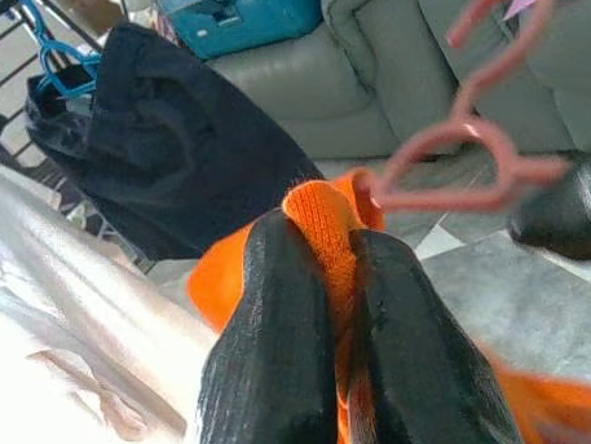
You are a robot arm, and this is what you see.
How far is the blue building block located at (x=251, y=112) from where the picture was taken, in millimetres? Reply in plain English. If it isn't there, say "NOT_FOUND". NOT_FOUND
Quick sanity check: the surface at (x=136, y=74) more than 230 mm out from the camera? Answer yes or no. Yes
At what distance from the camera does the orange garment located at (x=325, y=222) appear, in millimetres? Reply in plain English. If it isn't there, say "NOT_FOUND". The orange garment located at (x=325, y=222) sits 83 mm from the camera.
Given 650 mm, is the surface at (x=516, y=319) nearer the camera than that? Answer yes or no. No
